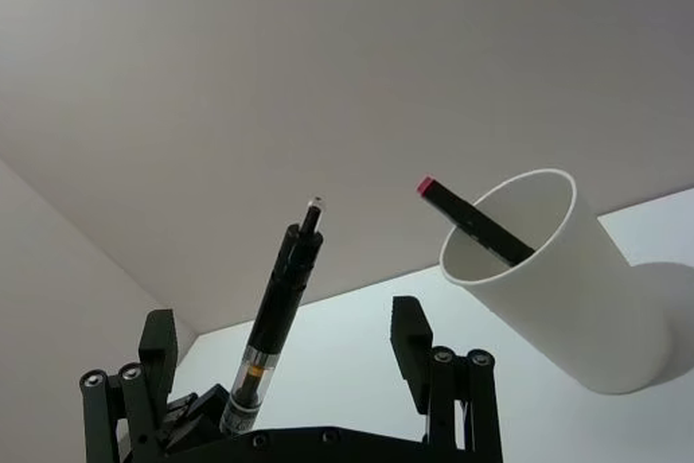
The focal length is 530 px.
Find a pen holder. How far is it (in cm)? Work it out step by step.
Position in the image: (577, 302)
Edges: (526, 338), (607, 235)
Size in pixels = √((607 − 526)² + (338 − 235)²) = 131 px
Actual size ≈ 7.3 cm
Distance from the camera = focal length × actual size / size in pixels = 530 × 7.3 / 131 = 29.5 cm
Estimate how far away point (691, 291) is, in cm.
31.6
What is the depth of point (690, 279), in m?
0.321
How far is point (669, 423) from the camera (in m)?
0.279
